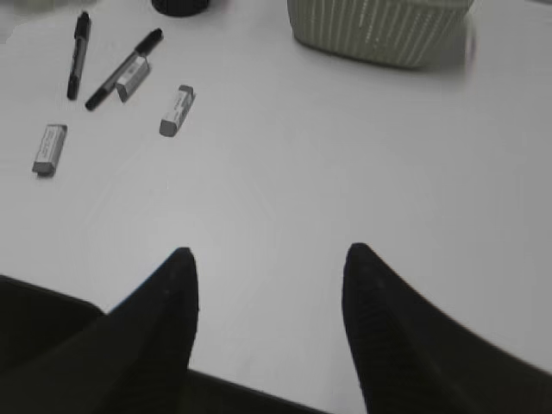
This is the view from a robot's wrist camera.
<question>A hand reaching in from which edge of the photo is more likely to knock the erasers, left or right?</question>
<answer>Left</answer>
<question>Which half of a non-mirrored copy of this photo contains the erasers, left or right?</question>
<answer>Left</answer>
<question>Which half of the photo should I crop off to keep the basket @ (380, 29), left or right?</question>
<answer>Left</answer>
